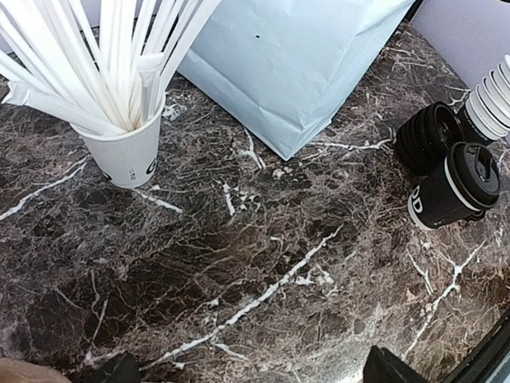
Is the lid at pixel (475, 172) inside the sphere of radius 0.7 m centered on the gripper fingertips? (Y/N)
Y
Does the cup lie to the left of the claw here? (Y/N)
N
